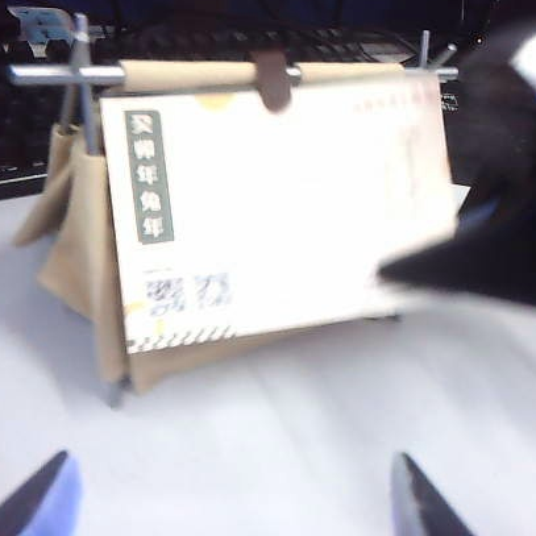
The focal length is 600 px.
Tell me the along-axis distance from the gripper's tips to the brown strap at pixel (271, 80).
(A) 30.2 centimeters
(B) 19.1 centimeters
(B) 19.1 centimeters
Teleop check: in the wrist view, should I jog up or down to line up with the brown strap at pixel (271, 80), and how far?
Up: 0.7 centimeters
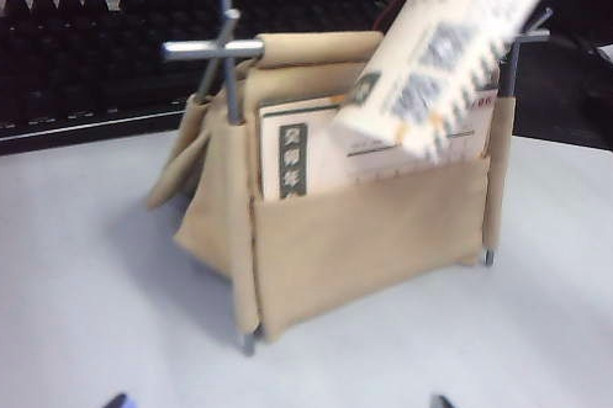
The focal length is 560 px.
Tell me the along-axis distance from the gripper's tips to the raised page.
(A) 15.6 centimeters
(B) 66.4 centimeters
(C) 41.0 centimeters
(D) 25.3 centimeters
(A) 15.6 centimeters
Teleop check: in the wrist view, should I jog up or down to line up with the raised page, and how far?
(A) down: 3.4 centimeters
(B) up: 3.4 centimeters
(B) up: 3.4 centimeters
